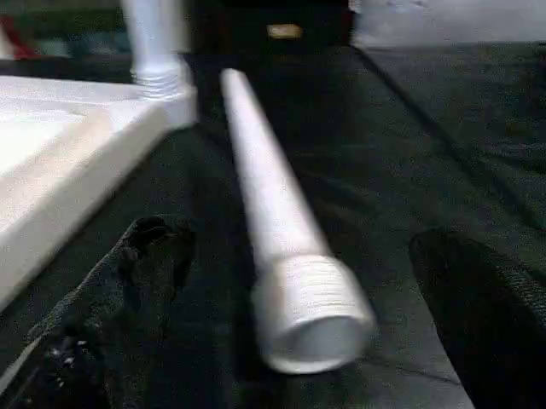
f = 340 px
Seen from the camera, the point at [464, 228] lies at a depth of 236 mm.
